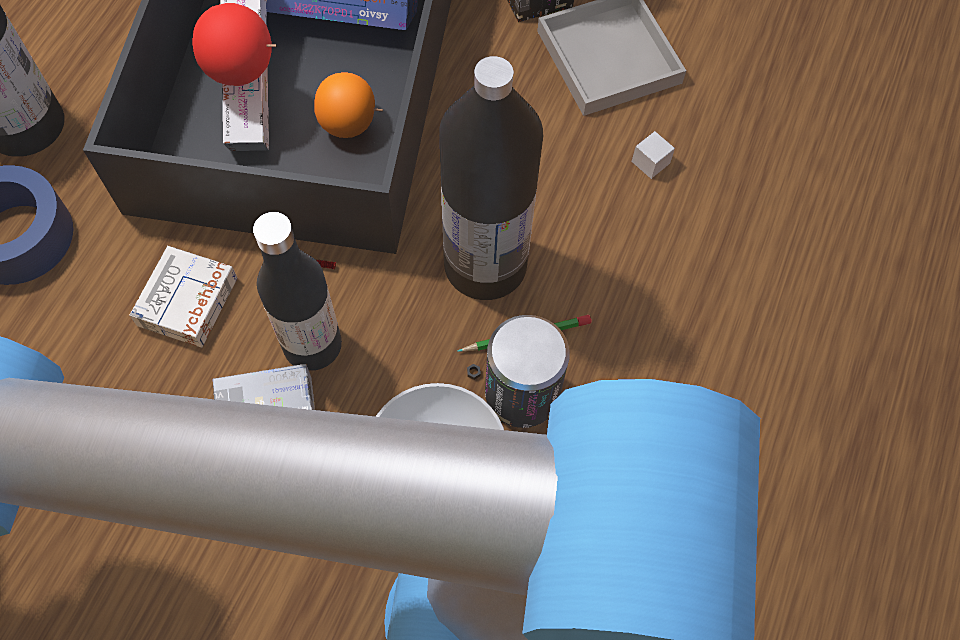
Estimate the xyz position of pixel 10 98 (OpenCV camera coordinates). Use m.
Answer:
(-0.482, -0.228, 1.013)

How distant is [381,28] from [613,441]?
0.83 metres

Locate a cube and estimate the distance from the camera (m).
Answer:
(653, 154), 1.068 m

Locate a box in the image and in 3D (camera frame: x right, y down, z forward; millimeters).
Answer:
[184, 296], at (-297, -24, 990)

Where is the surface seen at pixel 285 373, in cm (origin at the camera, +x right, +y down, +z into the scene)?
(-18.7, 5.1, 94.6)

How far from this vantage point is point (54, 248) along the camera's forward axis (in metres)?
1.02

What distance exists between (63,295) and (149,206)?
127 mm

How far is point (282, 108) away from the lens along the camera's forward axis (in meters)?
1.12

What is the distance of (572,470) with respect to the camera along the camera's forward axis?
18.55 inches

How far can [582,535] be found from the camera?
0.45m

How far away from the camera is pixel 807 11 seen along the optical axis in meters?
1.20

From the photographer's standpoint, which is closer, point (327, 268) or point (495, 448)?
point (495, 448)

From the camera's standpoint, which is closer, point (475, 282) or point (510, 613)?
point (510, 613)

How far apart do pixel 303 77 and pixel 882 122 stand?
26.23 inches

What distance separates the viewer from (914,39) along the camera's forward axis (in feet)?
3.87

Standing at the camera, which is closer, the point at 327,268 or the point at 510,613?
the point at 510,613

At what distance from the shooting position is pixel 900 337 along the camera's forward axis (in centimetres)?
101.3

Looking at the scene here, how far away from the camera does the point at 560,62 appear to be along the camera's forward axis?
1136mm

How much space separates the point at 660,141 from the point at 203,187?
48.5 centimetres
